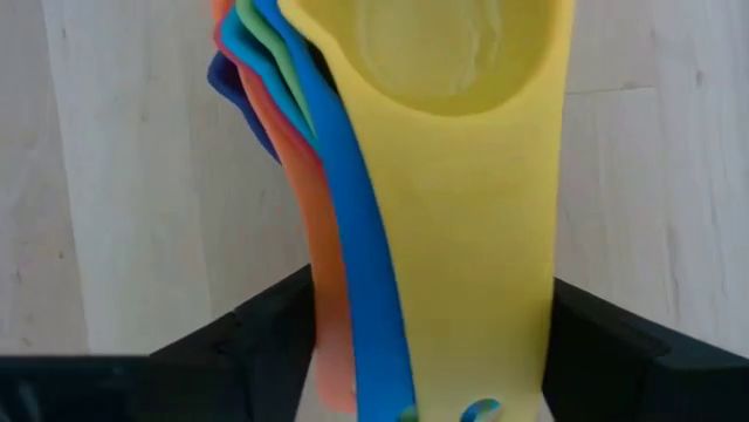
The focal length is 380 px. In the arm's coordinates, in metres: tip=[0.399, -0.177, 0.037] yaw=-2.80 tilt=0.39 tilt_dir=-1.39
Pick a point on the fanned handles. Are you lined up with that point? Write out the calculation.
Fanned handles: pixel (445, 270)
Where the gripper would land: (411, 275)
Error right in the image: about 0.003 m
Error up in the image: about 0.004 m
Image right, in the arm's axes = (cos(yaw), sin(yaw)) = (cos(-2.80), sin(-2.80)) = (-0.942, -0.335)
Image up, in the arm's axes = (-sin(yaw), cos(yaw)) = (0.335, -0.942)
Move = error right * image right + error up * image up = 0.003 * (-0.942, -0.335) + 0.004 * (0.335, -0.942) = (-0.001, -0.005) m
Goal = tip + move = (0.399, -0.177) + (-0.001, -0.005) = (0.398, -0.182) m
Distance to move = sqrt((-0.001)^2 + (-0.005)^2) = 0.005 m
Lined up (within 0.02 m)? 0.005 < 0.02, so yes
